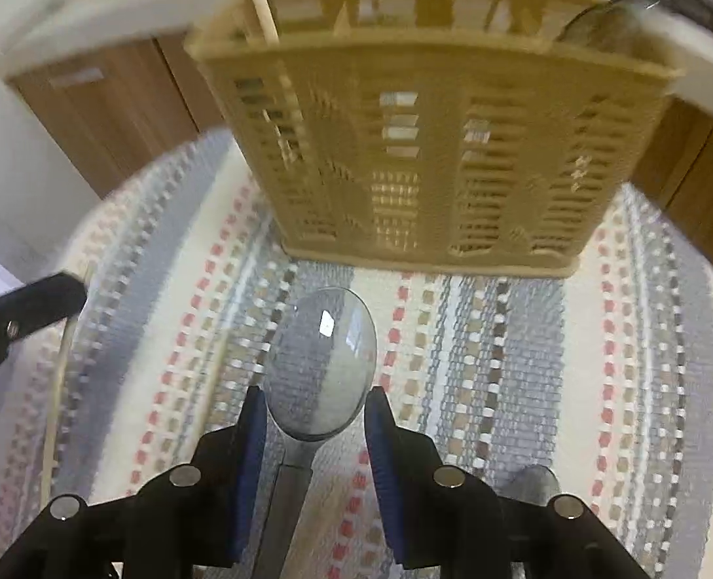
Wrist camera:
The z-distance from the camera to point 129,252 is 271mm.
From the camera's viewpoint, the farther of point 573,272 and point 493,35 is point 573,272.
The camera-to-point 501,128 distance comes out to 136mm.
